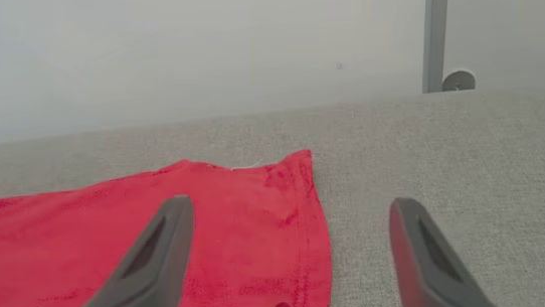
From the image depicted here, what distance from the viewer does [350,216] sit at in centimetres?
29.0

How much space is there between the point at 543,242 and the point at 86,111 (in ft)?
1.827

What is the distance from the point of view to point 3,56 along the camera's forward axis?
60.6cm

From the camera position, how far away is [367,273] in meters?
0.257

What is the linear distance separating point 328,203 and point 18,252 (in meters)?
0.190

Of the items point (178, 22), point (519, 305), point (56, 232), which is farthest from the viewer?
point (178, 22)

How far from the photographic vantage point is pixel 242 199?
311 millimetres

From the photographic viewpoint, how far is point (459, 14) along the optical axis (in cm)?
57.3

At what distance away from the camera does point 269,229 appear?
11.44 inches

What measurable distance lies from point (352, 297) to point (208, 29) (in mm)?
422

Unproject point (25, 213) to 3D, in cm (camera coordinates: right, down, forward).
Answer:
(-16.2, 3.9, 33.1)

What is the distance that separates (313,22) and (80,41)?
0.921 feet

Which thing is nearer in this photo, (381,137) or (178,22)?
(381,137)

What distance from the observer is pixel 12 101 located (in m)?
0.644

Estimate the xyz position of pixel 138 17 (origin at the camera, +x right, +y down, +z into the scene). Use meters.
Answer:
(-0.158, -0.160, 0.580)

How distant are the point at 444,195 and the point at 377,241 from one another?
0.053 metres

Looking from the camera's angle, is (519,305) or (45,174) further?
(45,174)

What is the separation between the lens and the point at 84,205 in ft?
1.077

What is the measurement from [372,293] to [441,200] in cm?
7.7

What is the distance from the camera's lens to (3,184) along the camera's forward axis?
36.4cm

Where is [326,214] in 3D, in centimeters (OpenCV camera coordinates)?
(3.2, 3.6, 29.4)

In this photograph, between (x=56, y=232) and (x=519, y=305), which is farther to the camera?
(x=56, y=232)

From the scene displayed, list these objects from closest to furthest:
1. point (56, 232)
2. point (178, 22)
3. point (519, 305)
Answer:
point (519, 305) → point (56, 232) → point (178, 22)
